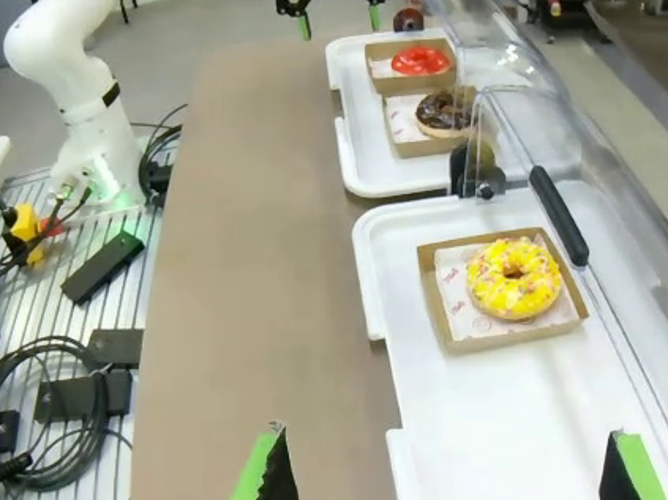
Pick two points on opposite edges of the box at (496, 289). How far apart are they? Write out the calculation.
True span ≈ 15.1 cm
Edges: (426, 303), (572, 275)
Span in the image = sqrt((572 - 426)^2 + (303 - 275)^2) = 149 px
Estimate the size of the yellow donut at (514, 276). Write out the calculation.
True span ≈ 9.4 cm
Edges: (468, 278), (561, 278)
Span in the image = 561 - 468 = 93 px
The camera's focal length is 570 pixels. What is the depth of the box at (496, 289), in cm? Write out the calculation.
Distance = focal length * true span / span in the image = 570 * 15.1 / 149 = 57.8 cm
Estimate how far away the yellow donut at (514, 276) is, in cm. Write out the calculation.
Distance = focal length * true span / span in the image = 570 * 9.4 / 93 = 57.6 cm
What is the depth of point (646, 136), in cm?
221.6
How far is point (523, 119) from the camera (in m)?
0.493
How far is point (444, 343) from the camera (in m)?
0.537
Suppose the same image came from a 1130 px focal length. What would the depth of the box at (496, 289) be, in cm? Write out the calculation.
Distance = focal length * true span / span in the image = 1130 * 15.1 / 149 = 114.5 cm
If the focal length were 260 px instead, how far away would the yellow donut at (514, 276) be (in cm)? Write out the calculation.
Distance = focal length * true span / span in the image = 260 * 9.4 / 93 = 26.3 cm
